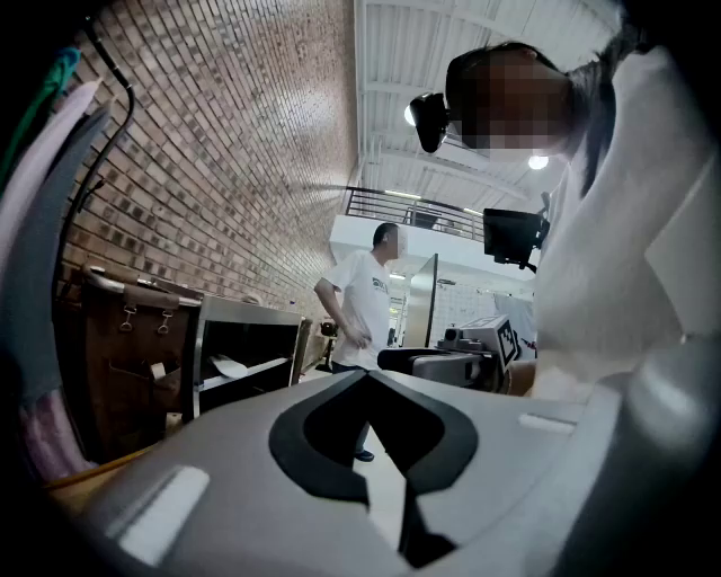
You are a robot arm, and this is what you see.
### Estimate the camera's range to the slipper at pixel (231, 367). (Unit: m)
~0.567 m.

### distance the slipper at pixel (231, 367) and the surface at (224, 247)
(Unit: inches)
~29.9 in.

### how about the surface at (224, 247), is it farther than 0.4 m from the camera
Yes.

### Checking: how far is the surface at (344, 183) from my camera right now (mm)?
~3372 mm.

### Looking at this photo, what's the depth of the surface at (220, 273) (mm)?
~907 mm.

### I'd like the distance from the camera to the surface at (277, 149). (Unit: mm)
~1105 mm.

